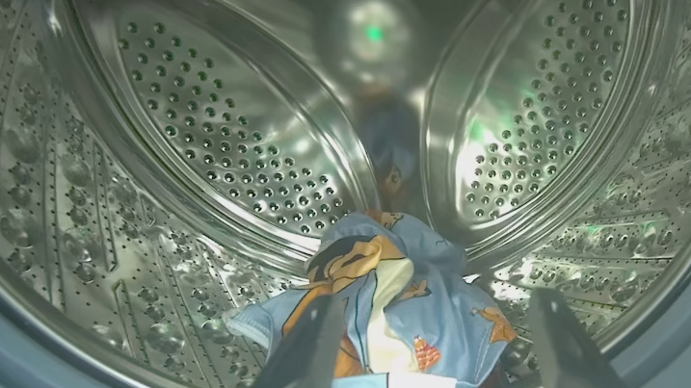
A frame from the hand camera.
| pixel x=188, y=24 z distance from camera (m) | 0.447 |
| pixel x=218, y=122 z distance from camera (m) | 0.483 |
| pixel x=478, y=250 z distance from camera (m) | 0.478 |
